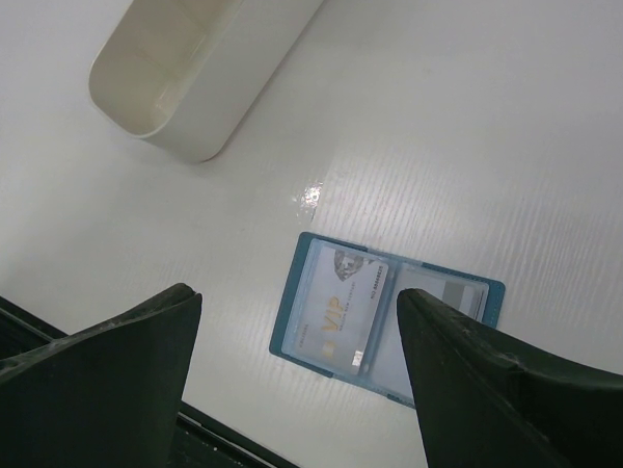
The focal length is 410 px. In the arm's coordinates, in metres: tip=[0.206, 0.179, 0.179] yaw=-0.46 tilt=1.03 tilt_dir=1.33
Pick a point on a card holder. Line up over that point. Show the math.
Card holder: pixel (337, 325)
Spot straight below the gripper: (375, 291)
Offset right in the image ~ -0.029 m
Offset up in the image ~ -0.024 m
Image right, in the arm's axes = (cos(yaw), sin(yaw)) = (cos(-0.46), sin(-0.46)) = (0.896, -0.444)
Image up, in the arm's axes = (-sin(yaw), cos(yaw)) = (0.444, 0.896)
Move = offset right * image right + offset up * image up = -0.029 * (0.896, -0.444) + (-0.024) * (0.444, 0.896) = (-0.037, -0.009) m
Goal = tip + move = (0.206, 0.179) + (-0.037, -0.009) = (0.169, 0.170) m
Distance to move = sqrt((-0.037)**2 + (-0.009)**2) = 0.038 m
Already lined up (within 0.02 m)? 0.038 >= 0.02, so no
